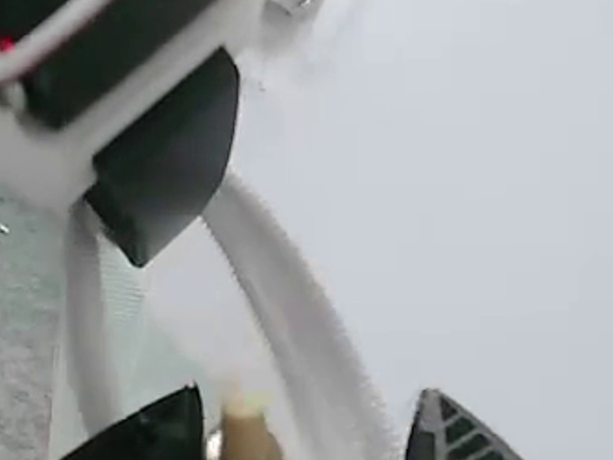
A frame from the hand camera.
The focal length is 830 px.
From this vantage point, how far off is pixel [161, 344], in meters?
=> 0.55 meters
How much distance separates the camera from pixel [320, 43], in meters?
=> 0.55 meters
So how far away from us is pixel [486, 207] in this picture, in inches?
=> 19 inches
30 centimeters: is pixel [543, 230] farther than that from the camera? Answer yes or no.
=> Yes
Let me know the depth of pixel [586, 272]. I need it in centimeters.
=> 44 centimeters
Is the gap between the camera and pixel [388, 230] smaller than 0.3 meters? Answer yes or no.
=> No
